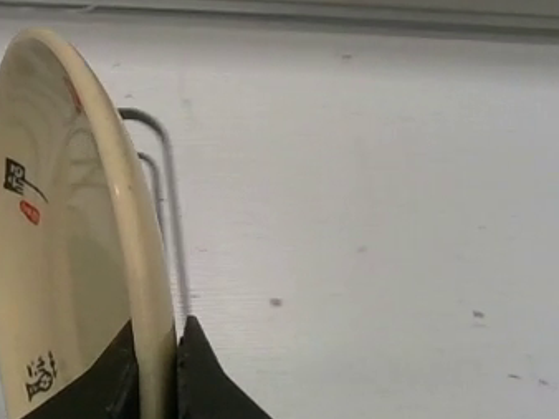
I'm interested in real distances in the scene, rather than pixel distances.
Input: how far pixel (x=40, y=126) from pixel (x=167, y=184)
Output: 258 millimetres
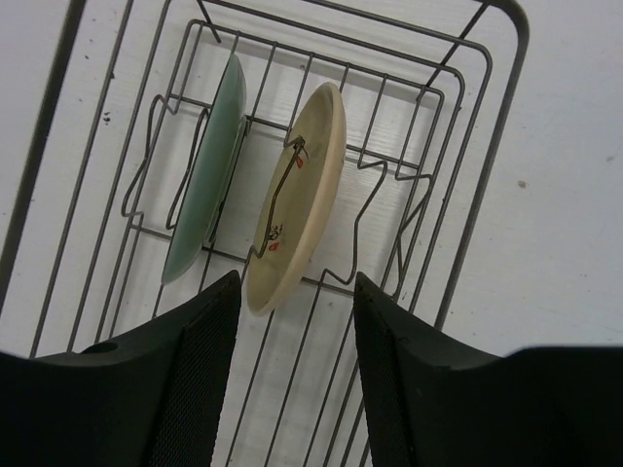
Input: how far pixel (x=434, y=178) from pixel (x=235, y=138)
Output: 171 millimetres
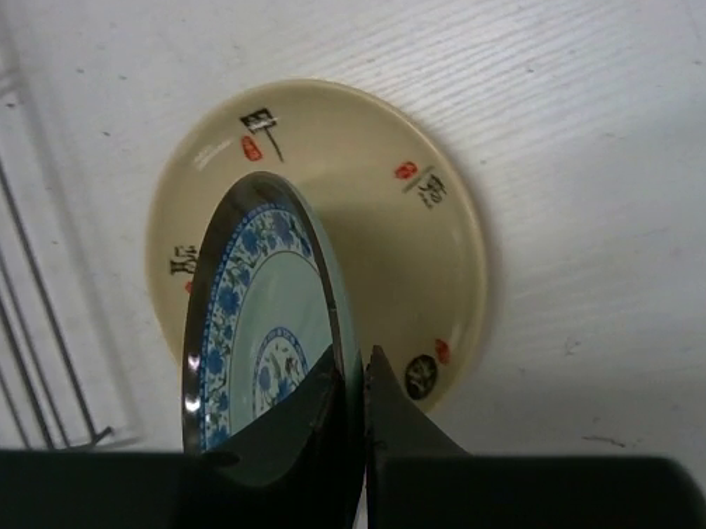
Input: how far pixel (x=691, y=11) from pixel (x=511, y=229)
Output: 90 millimetres
